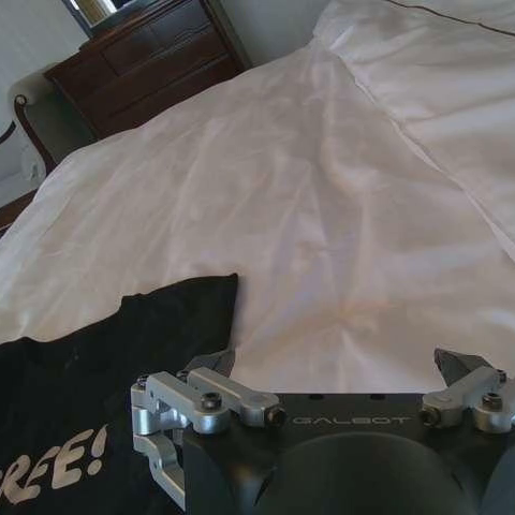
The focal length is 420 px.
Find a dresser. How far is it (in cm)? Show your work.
Location: (174, 50)
Edges: (72, 102), (225, 23)
Span in the image = sqrt((225 - 72)^2 + (102 - 23)^2) = 172 px
Actual span: about 114.4 cm
Distance from the camera = focal length * actual span / span in the image = 420 * 114.4 / 172 = 279.3 cm
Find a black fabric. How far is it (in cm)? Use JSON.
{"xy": [47, 394], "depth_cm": 51.8}
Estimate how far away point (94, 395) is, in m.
0.477
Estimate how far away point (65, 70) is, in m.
2.639
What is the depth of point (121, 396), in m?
0.453
